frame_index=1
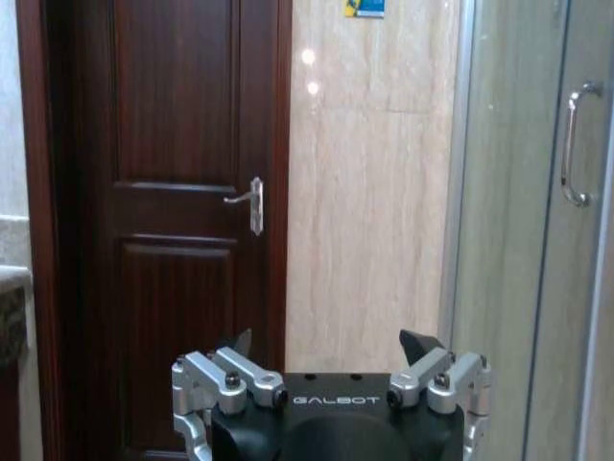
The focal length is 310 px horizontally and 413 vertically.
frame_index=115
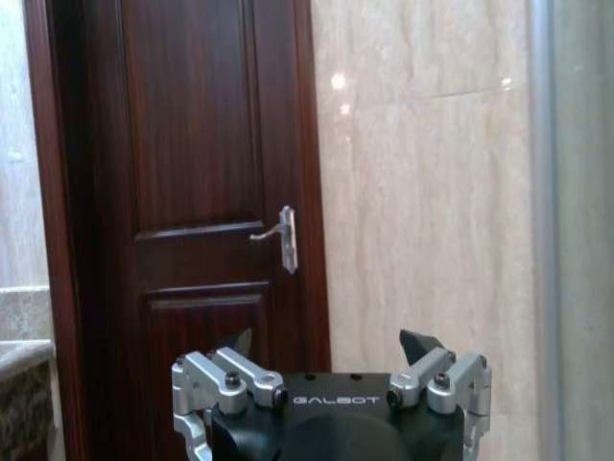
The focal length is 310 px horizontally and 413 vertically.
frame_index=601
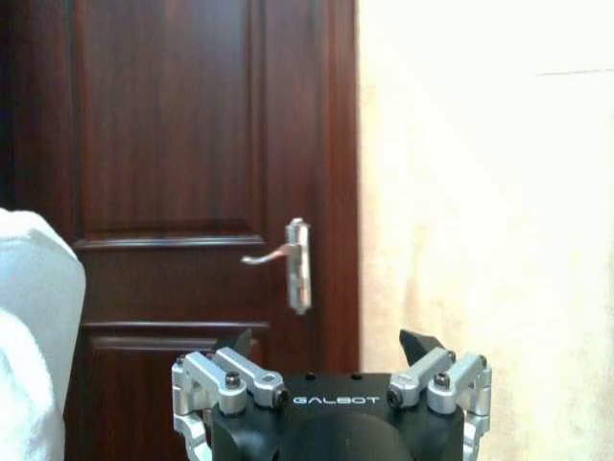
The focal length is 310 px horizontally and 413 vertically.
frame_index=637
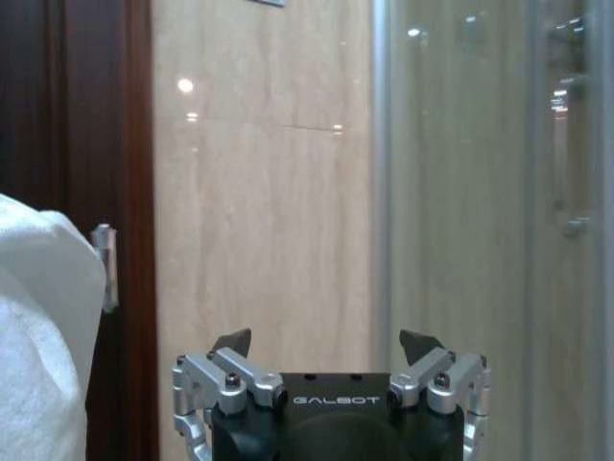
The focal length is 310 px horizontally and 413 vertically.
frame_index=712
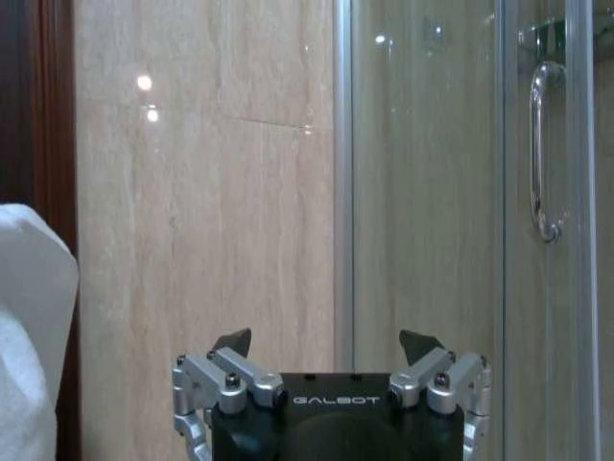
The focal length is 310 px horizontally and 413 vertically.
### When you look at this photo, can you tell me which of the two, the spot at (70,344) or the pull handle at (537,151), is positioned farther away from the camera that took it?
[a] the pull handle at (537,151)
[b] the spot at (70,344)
b

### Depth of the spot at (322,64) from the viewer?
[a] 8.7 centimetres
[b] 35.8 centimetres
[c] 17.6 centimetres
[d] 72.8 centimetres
d

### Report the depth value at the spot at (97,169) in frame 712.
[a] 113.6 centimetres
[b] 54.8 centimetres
b

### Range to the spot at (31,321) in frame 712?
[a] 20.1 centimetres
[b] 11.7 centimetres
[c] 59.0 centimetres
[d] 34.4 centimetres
d

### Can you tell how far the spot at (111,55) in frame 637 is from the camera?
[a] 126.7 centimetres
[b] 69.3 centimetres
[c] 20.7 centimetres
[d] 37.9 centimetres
b

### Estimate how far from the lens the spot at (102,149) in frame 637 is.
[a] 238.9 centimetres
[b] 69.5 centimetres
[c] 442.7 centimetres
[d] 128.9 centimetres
b

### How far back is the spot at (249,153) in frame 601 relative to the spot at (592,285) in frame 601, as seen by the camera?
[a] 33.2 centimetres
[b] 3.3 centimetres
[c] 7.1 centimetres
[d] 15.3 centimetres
d

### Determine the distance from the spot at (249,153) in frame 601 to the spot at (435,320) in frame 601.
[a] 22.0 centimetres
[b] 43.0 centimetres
b

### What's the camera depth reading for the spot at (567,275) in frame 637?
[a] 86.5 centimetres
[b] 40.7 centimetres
b

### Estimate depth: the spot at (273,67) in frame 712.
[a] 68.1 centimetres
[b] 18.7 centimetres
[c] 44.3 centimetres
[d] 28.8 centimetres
a

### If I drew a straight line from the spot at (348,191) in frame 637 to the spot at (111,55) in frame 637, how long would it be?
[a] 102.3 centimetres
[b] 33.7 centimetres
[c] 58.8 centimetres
c

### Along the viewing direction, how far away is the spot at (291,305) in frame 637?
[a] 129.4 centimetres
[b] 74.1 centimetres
b

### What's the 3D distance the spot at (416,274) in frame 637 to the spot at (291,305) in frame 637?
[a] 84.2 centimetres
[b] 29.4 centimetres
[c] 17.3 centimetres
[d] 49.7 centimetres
b

